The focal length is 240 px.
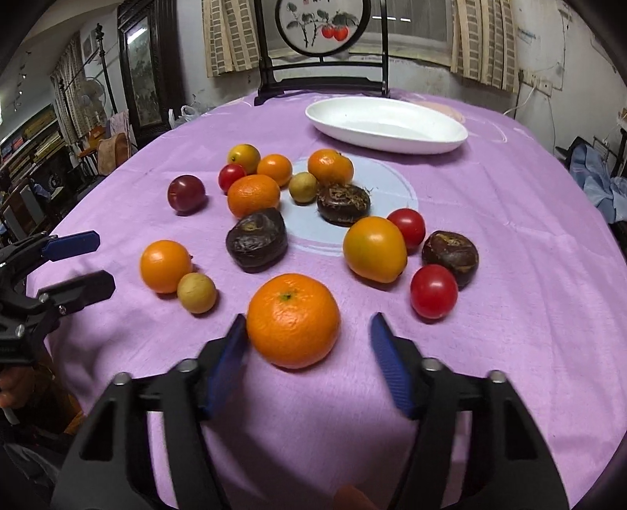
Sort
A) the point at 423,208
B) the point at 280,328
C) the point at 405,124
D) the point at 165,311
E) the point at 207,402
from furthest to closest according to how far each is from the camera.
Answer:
the point at 405,124, the point at 423,208, the point at 165,311, the point at 280,328, the point at 207,402

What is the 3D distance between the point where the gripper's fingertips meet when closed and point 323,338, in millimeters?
33

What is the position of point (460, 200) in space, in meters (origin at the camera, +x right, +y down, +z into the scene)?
(0.144, -0.054, 0.195)

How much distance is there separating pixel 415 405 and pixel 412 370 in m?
0.015

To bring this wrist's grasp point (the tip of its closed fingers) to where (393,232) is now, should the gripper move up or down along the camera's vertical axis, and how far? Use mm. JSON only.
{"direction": "up", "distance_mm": 50}

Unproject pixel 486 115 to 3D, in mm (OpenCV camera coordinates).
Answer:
(454, -364, 415)

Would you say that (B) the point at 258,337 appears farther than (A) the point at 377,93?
No

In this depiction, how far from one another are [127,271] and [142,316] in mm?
61

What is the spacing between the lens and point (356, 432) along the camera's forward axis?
0.084 metres

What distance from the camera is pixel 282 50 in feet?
3.043

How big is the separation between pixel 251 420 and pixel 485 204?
0.847ft

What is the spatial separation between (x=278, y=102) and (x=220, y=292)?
1.746 ft

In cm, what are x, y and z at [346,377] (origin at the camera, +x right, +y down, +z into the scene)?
(1.7, 5.8, 10.4)

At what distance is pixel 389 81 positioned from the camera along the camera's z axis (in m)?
0.901

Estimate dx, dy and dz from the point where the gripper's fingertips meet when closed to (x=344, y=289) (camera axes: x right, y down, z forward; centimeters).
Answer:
(1.9, -1.7, 1.3)

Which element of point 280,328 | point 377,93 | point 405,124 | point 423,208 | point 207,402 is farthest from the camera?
point 377,93

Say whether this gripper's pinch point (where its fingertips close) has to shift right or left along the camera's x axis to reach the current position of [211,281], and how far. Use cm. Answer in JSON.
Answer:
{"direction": "left", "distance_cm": 6.0}

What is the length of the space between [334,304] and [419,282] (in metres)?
0.050

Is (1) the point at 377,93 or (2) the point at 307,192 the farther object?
(1) the point at 377,93

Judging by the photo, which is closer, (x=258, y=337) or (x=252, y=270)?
(x=258, y=337)

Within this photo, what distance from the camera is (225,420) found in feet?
0.295

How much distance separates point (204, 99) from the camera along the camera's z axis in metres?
1.260

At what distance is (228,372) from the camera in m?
0.085

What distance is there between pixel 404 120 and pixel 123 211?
0.463 meters

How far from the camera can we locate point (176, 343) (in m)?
0.119

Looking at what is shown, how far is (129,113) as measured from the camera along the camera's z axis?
1.232m

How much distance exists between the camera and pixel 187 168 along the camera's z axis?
29.3 cm
